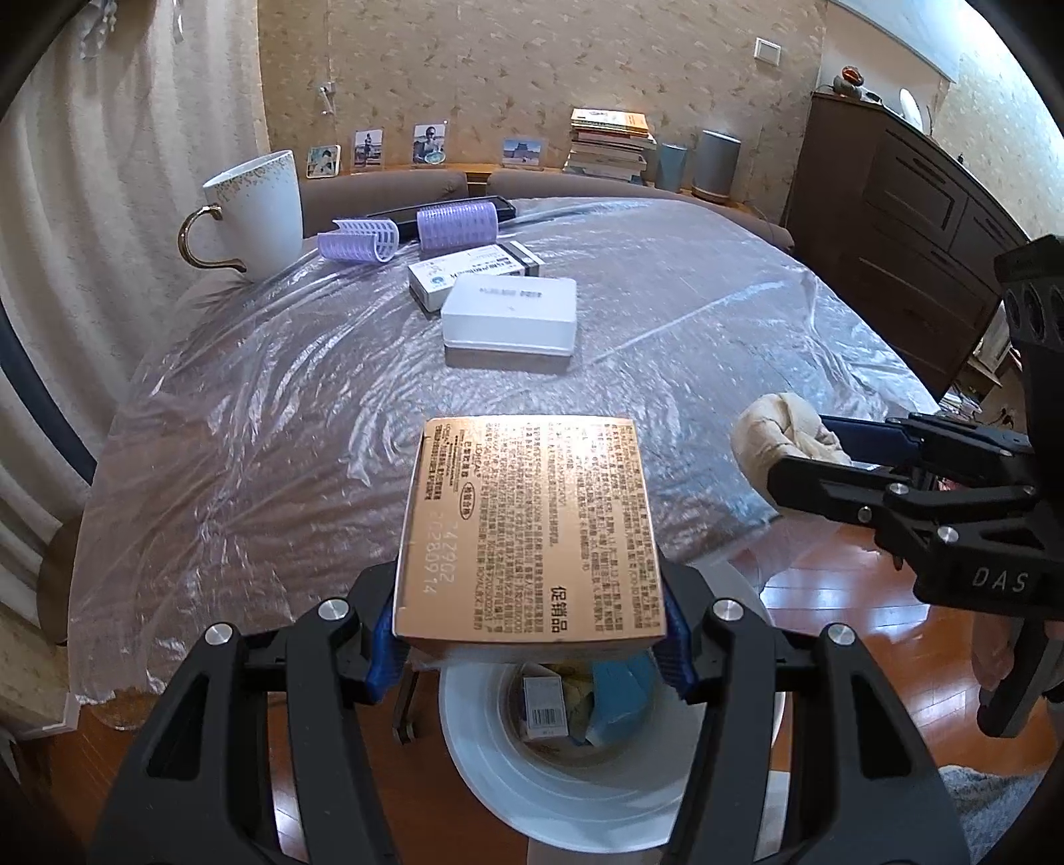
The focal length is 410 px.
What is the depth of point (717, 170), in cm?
99.3
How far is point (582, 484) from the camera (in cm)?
9.1
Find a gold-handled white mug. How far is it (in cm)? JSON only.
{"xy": [257, 213], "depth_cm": 25.0}
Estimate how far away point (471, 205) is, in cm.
32.2
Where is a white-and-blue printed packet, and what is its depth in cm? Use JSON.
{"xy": [473, 263], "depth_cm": 28.0}
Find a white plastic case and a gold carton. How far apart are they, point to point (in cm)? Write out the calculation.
White plastic case: pixel (509, 313), depth ≈ 22.6 cm
Gold carton: pixel (529, 526), depth ≈ 8.4 cm
Offset across the image ≈ 8.9 cm
Depth offset = 22.6 − 8.4 = 14.2 cm
Total distance = √(offset across the image² + depth offset²) = √(8.9² + 14.2²) = 16.8 cm
